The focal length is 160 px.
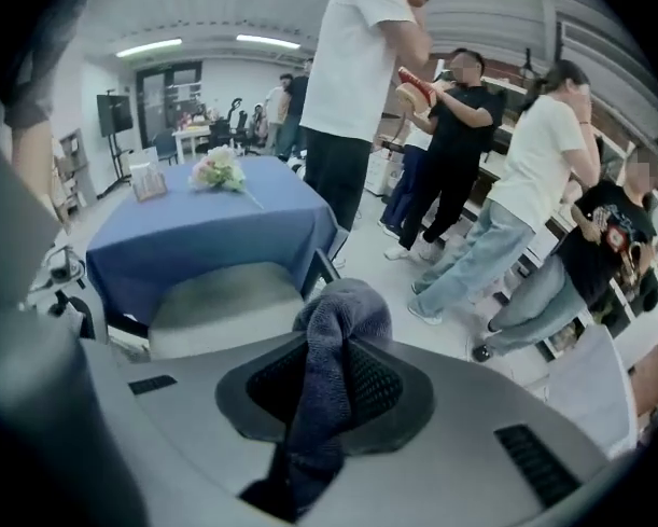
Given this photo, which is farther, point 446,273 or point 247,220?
point 446,273

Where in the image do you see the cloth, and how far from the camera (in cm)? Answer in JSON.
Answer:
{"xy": [335, 318], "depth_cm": 9.8}

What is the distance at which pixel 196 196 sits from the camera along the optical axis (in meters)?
0.339

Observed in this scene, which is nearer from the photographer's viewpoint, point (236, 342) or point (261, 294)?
point (236, 342)

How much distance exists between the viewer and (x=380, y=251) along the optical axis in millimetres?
1405

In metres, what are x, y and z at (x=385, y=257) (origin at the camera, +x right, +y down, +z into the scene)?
(0.482, -0.053, 1.362)

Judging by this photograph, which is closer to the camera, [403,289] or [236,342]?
[236,342]

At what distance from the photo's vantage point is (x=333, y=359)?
3.66 inches

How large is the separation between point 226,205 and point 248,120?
11.484ft

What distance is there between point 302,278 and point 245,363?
0.447 metres

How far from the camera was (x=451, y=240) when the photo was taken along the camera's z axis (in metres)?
1.237

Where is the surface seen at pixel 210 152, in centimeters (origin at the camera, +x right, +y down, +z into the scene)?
(-34.3, -31.4, 35.0)

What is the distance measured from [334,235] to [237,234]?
0.885ft

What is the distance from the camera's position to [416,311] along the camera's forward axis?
1005 mm

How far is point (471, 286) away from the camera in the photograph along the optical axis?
65.7 cm

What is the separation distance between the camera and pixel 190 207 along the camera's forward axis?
11.96 inches

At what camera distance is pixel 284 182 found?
468mm

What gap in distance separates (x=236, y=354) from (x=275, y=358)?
0.064 ft
